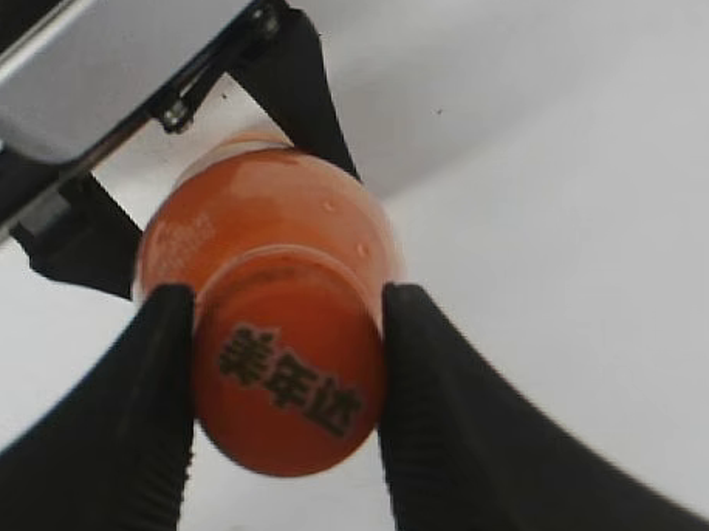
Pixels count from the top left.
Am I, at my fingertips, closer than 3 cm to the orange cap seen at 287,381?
yes
